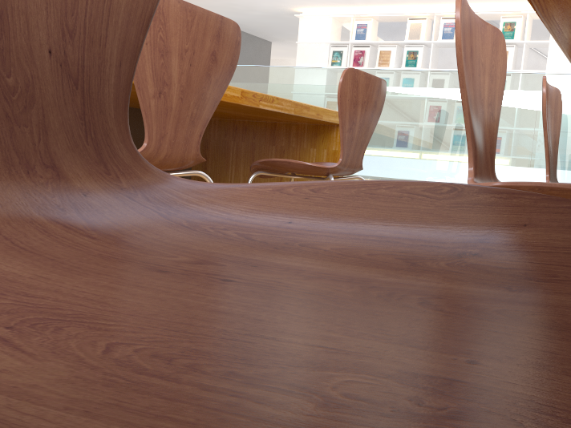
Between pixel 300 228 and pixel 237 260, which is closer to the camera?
pixel 237 260

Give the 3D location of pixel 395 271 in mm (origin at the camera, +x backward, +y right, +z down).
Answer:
(-288, 45, 23)

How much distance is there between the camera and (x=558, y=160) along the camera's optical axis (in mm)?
2711

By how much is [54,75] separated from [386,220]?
0.18 meters

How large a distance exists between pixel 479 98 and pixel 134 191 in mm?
1050

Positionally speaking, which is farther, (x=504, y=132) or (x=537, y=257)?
(x=504, y=132)

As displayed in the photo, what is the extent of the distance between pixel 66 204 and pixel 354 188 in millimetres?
164

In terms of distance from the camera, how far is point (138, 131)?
2.89m

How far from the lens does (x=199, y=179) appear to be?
323 centimetres

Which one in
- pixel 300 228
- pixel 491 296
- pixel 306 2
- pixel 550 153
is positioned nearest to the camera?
pixel 491 296

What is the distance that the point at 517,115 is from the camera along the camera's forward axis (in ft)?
9.06

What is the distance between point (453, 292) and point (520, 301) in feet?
0.07

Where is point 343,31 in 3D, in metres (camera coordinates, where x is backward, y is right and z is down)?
(-10.88, 0.88, -2.75)

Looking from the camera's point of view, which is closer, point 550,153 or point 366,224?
point 366,224

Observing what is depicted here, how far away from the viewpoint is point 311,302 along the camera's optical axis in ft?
0.72

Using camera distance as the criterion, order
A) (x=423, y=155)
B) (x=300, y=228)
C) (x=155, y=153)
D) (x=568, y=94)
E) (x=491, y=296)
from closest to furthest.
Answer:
(x=491, y=296) < (x=300, y=228) < (x=155, y=153) < (x=568, y=94) < (x=423, y=155)

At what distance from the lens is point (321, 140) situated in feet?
9.65

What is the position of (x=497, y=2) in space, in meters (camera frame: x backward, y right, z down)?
(-8.19, 2.40, -2.40)

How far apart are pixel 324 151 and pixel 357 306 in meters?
2.74

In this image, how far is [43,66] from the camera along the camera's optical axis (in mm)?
309

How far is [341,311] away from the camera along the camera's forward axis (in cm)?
21

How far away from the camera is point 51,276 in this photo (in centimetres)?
22

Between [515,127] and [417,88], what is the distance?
0.42m
